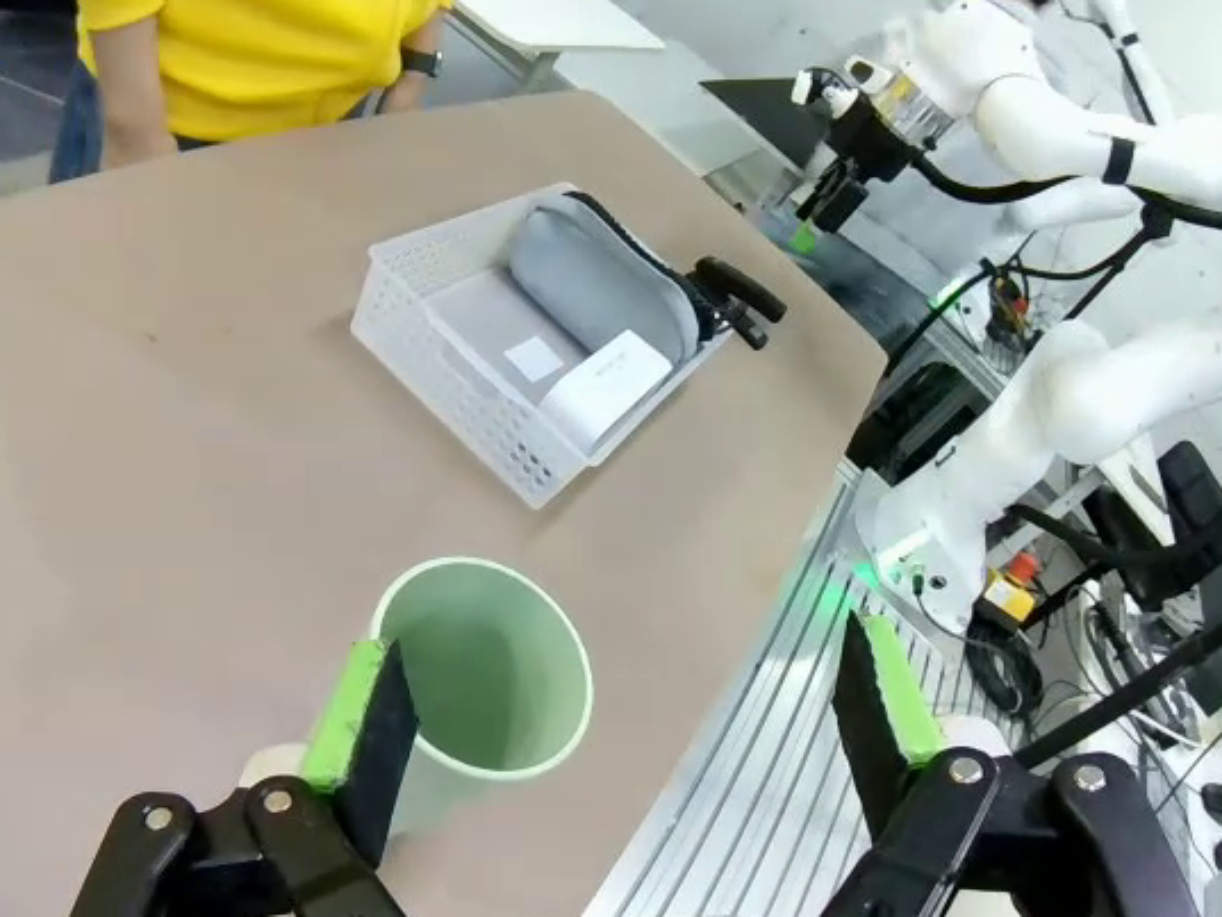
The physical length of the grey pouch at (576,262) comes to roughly 184 mm.
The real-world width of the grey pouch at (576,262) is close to 98 mm.
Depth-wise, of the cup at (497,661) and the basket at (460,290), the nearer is the cup.
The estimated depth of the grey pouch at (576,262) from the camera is 703 mm.
